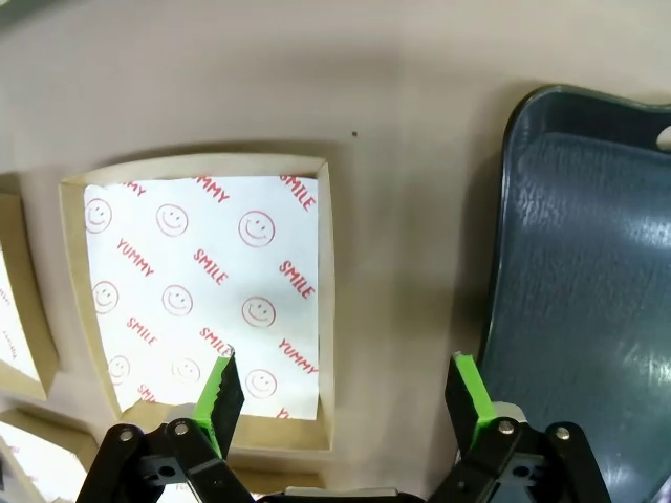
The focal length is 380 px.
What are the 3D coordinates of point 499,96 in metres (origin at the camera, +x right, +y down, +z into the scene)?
(0.076, -0.076, 0.154)

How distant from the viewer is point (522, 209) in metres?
0.164

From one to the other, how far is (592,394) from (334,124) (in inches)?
8.81

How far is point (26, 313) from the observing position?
18.4 centimetres

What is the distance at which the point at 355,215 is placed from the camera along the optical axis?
0.175 m

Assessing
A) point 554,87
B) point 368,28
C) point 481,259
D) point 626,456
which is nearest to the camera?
point 554,87

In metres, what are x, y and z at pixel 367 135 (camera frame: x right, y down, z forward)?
(0.014, -0.056, 0.164)

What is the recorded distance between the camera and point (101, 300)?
0.183 metres

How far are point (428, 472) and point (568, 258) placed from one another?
0.541ft

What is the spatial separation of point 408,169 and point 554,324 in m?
0.115

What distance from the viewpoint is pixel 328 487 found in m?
0.234

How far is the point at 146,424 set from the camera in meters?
0.202

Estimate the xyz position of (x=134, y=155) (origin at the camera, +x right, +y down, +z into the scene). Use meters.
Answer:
(-0.104, -0.054, 0.171)

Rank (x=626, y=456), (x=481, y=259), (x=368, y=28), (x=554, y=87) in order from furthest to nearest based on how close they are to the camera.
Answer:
1. (x=626, y=456)
2. (x=481, y=259)
3. (x=368, y=28)
4. (x=554, y=87)

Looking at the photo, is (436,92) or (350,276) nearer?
(436,92)

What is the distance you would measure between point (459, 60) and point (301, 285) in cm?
13.3

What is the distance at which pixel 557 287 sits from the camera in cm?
17.5

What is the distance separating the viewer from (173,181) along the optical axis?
17.1 centimetres

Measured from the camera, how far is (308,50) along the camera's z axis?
15.4 cm

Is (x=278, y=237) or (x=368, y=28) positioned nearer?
(x=368, y=28)

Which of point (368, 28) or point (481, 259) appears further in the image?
point (481, 259)

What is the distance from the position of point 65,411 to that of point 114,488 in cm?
24.9

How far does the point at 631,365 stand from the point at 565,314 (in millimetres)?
79
